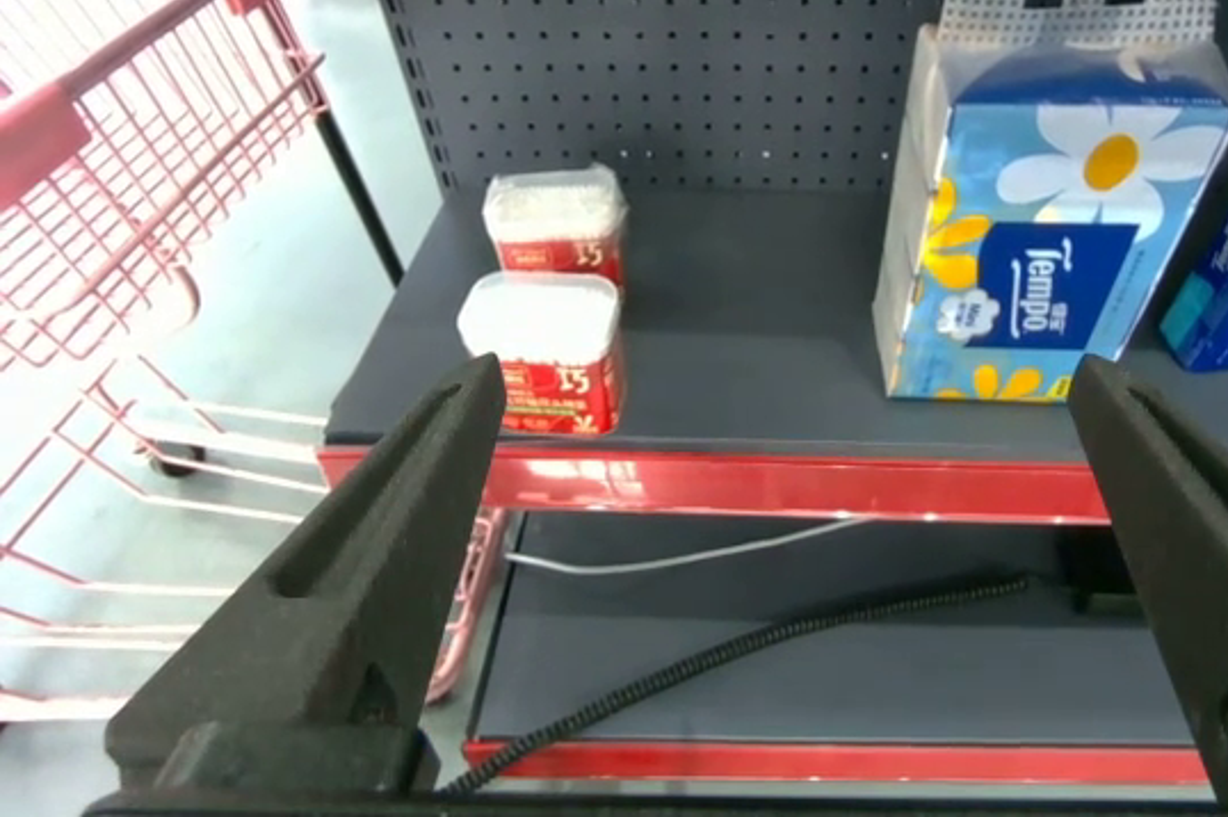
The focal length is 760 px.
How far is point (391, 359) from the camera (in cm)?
54.4
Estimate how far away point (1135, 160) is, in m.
0.375
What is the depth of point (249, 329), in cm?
130.6
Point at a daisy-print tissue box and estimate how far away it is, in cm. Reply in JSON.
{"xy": [1064, 140], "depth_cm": 36.8}
